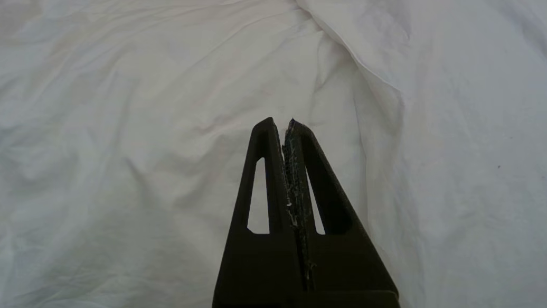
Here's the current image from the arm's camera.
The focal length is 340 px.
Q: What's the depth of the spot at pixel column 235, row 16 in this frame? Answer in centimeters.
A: 41.8
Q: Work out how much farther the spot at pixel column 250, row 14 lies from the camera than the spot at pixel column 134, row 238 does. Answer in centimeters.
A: 10.8
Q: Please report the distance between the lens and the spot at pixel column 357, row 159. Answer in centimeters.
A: 32.7
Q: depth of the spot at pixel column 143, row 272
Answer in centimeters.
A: 33.2
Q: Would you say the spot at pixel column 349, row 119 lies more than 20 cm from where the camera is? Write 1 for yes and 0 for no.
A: 1
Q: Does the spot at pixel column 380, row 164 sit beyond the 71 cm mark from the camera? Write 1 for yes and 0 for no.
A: 0
